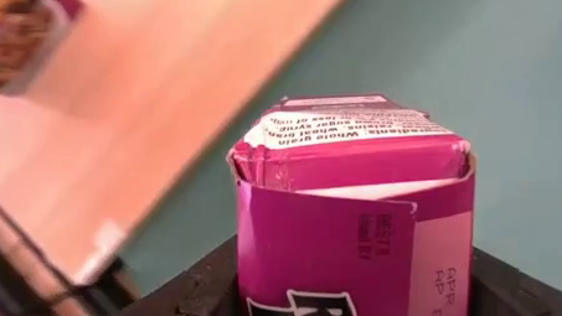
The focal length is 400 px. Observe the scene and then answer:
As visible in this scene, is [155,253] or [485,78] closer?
[485,78]

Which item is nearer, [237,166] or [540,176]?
[237,166]

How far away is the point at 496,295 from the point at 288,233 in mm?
36

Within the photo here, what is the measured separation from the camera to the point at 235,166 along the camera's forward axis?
0.068 m

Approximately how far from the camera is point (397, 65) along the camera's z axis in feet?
0.855

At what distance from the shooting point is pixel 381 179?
6.2cm

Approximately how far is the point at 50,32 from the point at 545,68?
300 millimetres

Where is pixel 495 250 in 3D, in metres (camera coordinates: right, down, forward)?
(0.138, 0.060, 0.249)

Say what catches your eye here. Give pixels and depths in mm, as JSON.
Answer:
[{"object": "pink Raisin Bran box", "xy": [351, 188], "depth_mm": 62}]

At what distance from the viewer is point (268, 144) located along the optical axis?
6.9 cm

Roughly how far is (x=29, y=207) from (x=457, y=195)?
0.892 feet

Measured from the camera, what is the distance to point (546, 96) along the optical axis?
0.241 meters

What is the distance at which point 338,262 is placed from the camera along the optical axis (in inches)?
2.47

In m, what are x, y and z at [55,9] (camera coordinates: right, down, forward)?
(-0.128, -0.084, 0.235)

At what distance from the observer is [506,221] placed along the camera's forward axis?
24.7 centimetres

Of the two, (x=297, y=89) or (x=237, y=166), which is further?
(x=297, y=89)

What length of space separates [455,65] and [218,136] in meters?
0.157

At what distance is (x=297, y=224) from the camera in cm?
6.3
